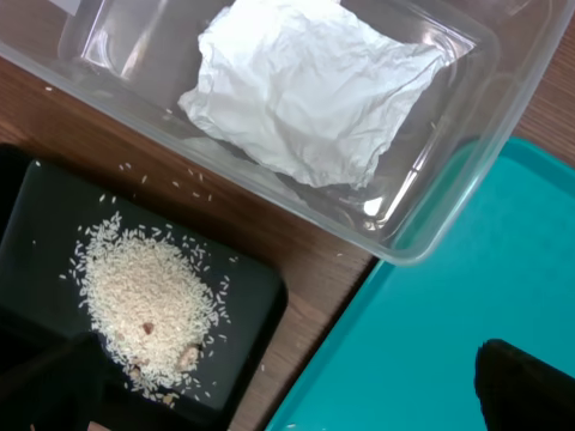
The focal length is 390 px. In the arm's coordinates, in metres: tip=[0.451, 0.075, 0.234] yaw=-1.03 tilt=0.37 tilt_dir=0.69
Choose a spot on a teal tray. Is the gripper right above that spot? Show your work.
Teal tray: at (545, 275)
Where the gripper would land: (307, 231)
Error right in the image ~ 0.198 m
Error up in the image ~ -0.031 m
Image right, in the arm's axes = (cos(yaw), sin(yaw)) = (cos(-1.03), sin(-1.03)) = (0.515, -0.857)
Image up, in the arm's axes = (-sin(yaw), cos(yaw)) = (0.857, 0.515)
Move = error right * image right + error up * image up = 0.198 * (0.515, -0.857) + (-0.031) * (0.857, 0.515) = (0.075, -0.186) m
Target = tip + move = (0.451, 0.075) + (0.075, -0.186) = (0.526, -0.111) m
Length of the move = sqrt(0.075**2 + (-0.186)**2) = 0.201 m
Lined up (within 0.02 m)? 0.201 >= 0.02, so no
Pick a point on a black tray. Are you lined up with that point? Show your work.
Black tray: at (29, 205)
Where the gripper would land: (307, 231)
Error right in the image ~ -0.252 m
Error up in the image ~ 0.019 m
Image right, in the arm's axes = (cos(yaw), sin(yaw)) = (cos(-1.03), sin(-1.03)) = (0.515, -0.857)
Image up, in the arm's axes = (-sin(yaw), cos(yaw)) = (0.857, 0.515)
Move = error right * image right + error up * image up = -0.252 * (0.515, -0.857) + 0.019 * (0.857, 0.515) = (-0.113, 0.226) m
Target = tip + move = (0.451, 0.075) + (-0.113, 0.226) = (0.338, 0.301) m
Length of the move = sqrt((-0.113)**2 + 0.226**2) = 0.253 m
Lined up (within 0.02 m)? 0.253 >= 0.02, so no
